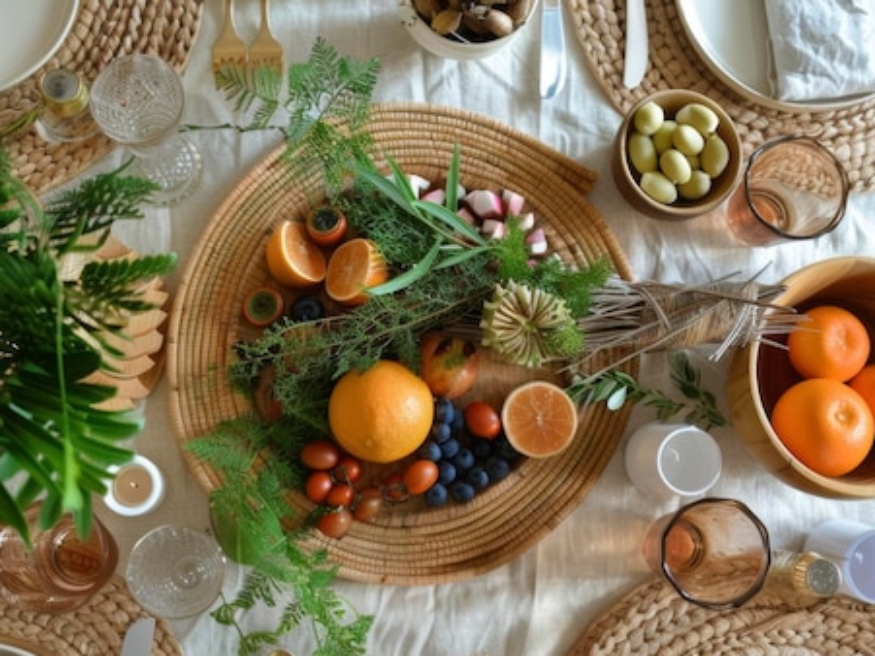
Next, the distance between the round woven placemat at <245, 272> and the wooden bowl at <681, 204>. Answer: 38.9 centimeters or so.
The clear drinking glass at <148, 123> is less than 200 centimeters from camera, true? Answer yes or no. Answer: yes
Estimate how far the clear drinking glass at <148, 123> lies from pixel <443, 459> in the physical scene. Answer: Estimated: 39.3 centimeters.
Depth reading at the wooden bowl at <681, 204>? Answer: It's roughly 108.3 centimeters from the lens.
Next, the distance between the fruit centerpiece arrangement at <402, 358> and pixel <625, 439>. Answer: The distance is about 21.6 centimeters.
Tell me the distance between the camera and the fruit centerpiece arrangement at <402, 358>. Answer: Around 103.5 centimeters.
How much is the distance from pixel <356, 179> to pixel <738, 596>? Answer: My estimate is 47.8 centimeters.
